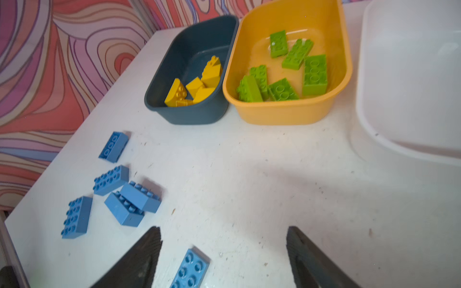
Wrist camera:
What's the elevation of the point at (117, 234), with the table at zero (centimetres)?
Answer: Approximately 0.0 cm
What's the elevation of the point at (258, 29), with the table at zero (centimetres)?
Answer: Approximately 3.0 cm
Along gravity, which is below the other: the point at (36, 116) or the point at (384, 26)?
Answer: The point at (384, 26)
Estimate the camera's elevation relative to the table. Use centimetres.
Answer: Approximately 22.9 cm
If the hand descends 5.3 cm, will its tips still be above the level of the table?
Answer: Yes
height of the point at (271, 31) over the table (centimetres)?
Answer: Approximately 1.7 cm
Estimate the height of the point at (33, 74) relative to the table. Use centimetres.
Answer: Approximately 13.3 cm
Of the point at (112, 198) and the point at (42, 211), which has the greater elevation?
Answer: The point at (112, 198)
